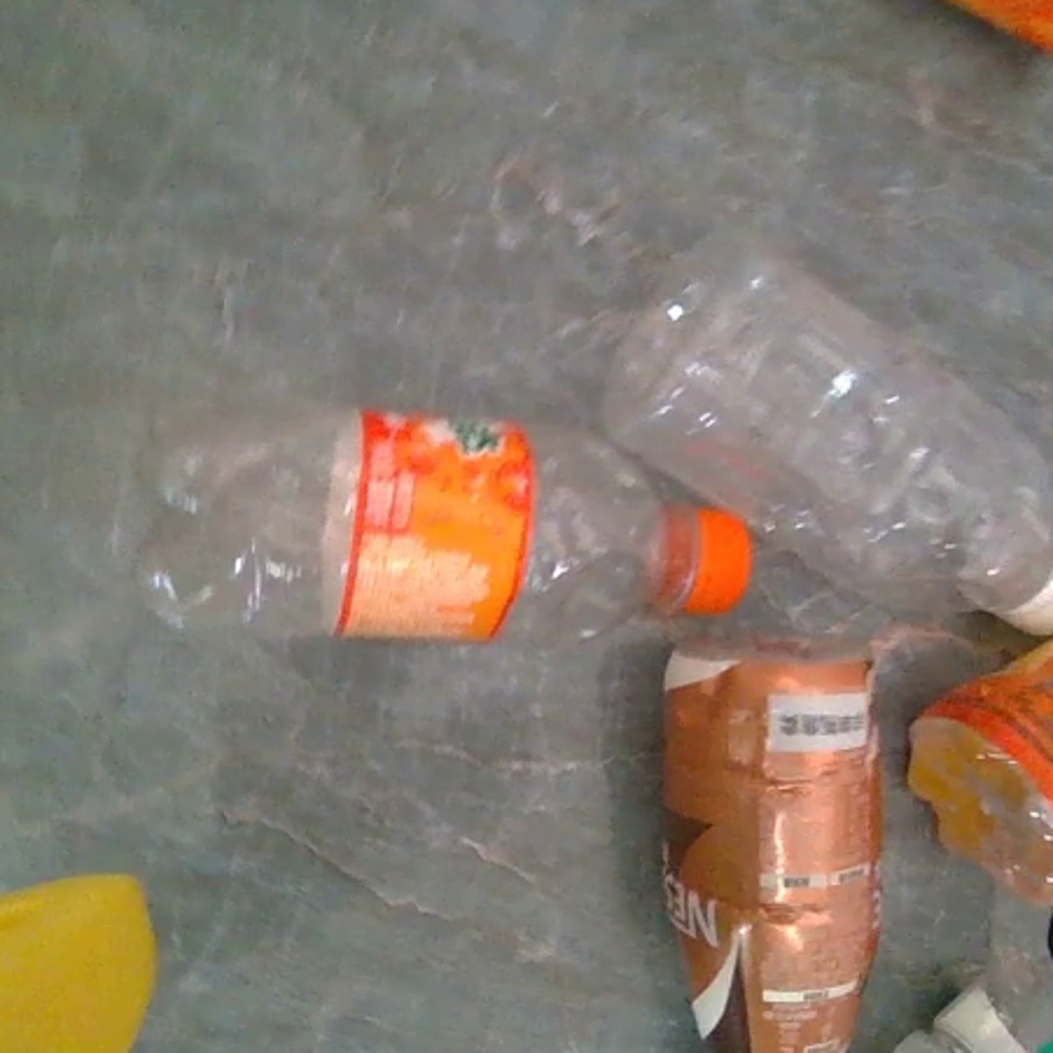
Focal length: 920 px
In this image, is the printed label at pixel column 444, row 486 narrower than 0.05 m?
Yes

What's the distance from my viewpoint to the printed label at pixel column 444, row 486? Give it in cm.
21.1 cm

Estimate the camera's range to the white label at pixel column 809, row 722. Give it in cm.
22.0 cm

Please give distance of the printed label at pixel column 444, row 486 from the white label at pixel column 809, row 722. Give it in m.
0.103 m

